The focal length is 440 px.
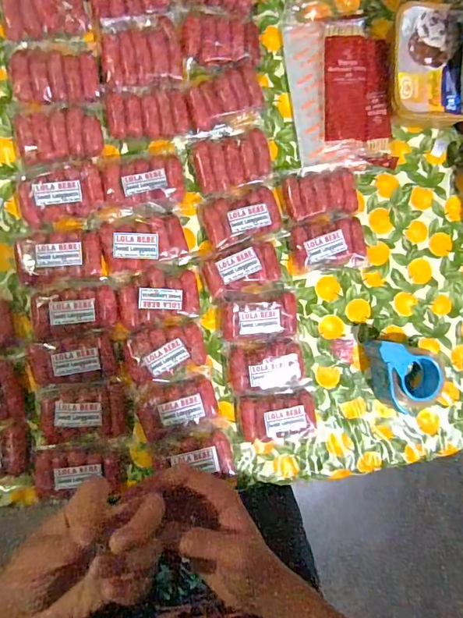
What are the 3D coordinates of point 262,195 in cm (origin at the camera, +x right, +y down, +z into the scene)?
(5.3, -19.7, 76.1)

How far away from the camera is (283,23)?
0.770 metres

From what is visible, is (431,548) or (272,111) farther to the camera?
(431,548)

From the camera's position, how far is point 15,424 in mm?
688

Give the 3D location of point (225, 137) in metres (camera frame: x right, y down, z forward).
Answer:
(-0.010, -0.297, 0.761)

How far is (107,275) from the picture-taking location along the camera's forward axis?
0.720 metres

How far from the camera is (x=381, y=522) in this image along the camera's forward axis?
147.8 cm

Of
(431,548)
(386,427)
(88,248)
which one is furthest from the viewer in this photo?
(431,548)

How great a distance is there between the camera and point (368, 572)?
1445 millimetres

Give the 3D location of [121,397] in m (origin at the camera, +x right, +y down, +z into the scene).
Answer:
(-0.181, 0.145, 0.720)

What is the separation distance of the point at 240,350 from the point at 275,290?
0.121 meters

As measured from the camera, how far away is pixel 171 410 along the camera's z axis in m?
0.720

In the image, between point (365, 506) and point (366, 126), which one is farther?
point (365, 506)

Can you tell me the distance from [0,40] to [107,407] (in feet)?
1.998

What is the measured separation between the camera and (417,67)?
74.5 centimetres

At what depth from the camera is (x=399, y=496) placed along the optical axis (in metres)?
1.475

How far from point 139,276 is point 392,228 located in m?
0.468

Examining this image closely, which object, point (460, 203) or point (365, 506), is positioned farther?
point (365, 506)

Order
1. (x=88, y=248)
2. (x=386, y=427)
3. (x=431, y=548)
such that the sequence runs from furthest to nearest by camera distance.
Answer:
1. (x=431, y=548)
2. (x=386, y=427)
3. (x=88, y=248)

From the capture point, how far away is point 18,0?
0.688 m

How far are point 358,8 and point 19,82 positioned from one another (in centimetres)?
59.8

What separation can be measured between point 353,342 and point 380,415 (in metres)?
0.145

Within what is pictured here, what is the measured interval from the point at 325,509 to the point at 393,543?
243 millimetres
